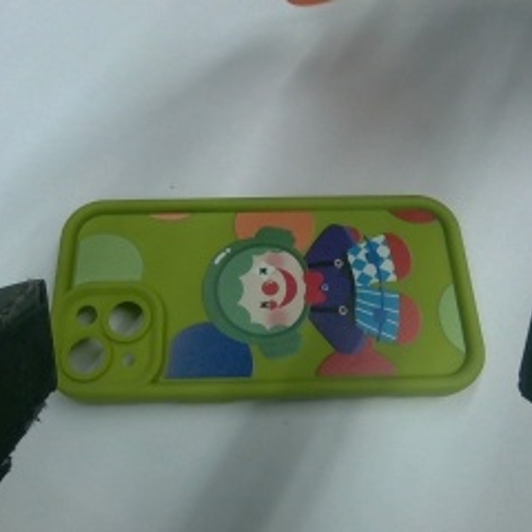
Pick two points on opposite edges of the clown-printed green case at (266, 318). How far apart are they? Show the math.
Real span ≈ 7.4 cm
Opposite edges: (264, 201), (268, 398)
Span in pixels = sqrt((268 - 264)^2 + (398 - 201)^2) = 197 px
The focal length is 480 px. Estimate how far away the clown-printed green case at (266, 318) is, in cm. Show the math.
Depth = focal length * real span / span in pixels = 480 * 7.4 / 197 = 18.0 cm
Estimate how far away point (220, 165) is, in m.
0.207
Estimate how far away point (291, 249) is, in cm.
18.0
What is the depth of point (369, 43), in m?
0.232
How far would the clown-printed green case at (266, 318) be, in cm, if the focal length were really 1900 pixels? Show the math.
Depth = focal length * real span / span in pixels = 1900 * 7.4 / 197 = 71.4 cm
